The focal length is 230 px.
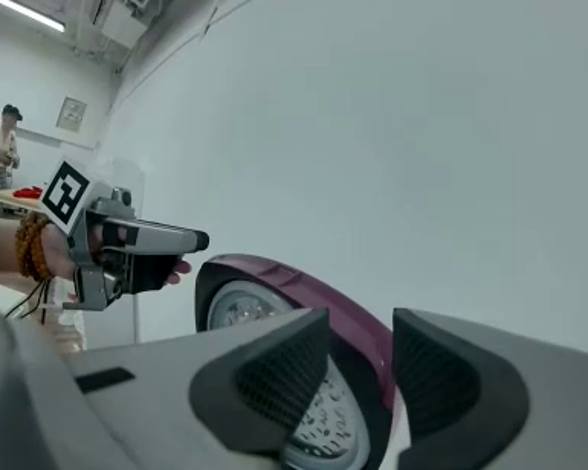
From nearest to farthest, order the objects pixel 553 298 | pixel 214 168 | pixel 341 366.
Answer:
pixel 341 366, pixel 553 298, pixel 214 168

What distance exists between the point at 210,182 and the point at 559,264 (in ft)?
2.791

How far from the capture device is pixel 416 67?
12.52 inches

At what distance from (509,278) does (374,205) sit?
0.243m

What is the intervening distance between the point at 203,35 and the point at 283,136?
1118mm

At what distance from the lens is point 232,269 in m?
0.238

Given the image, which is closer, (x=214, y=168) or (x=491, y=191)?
(x=491, y=191)

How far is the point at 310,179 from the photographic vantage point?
46.7 cm

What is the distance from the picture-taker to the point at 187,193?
2.708ft

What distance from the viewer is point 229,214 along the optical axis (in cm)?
64.1

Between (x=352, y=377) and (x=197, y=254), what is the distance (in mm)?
684

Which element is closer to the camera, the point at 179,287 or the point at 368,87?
the point at 368,87

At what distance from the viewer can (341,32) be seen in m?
0.433

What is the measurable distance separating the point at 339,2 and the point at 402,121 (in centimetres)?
47.4

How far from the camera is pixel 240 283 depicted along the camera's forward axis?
0.235m

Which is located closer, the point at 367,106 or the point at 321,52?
the point at 367,106

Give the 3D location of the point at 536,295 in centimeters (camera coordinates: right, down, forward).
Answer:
(32.1, 10.4, 20.8)

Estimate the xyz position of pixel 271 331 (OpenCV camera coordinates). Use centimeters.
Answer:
(-1.0, 3.7, 8.9)

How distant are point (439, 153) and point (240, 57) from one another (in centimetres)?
80.2

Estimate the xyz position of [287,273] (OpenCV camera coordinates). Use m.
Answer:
(-0.006, 0.035, 0.213)

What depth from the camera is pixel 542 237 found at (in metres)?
0.202

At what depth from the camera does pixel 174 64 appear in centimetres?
123.7

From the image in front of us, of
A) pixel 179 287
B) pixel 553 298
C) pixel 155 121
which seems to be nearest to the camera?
pixel 553 298
